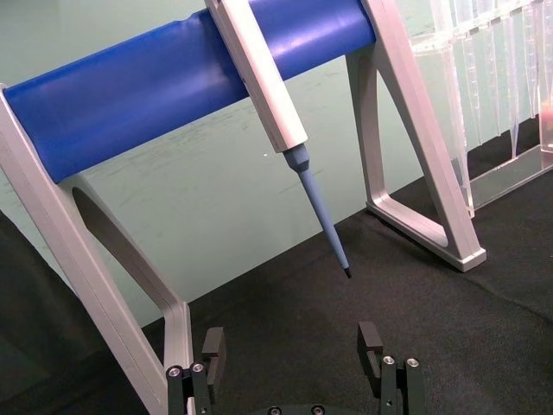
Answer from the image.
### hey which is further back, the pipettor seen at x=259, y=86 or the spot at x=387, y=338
spot at x=387, y=338

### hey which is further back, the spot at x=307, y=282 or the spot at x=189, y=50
spot at x=307, y=282

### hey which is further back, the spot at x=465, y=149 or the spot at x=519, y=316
spot at x=465, y=149

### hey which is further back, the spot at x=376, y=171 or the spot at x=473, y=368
spot at x=376, y=171

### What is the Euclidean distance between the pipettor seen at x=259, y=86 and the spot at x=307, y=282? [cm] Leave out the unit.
22

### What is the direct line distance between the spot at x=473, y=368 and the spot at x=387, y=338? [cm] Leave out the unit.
6

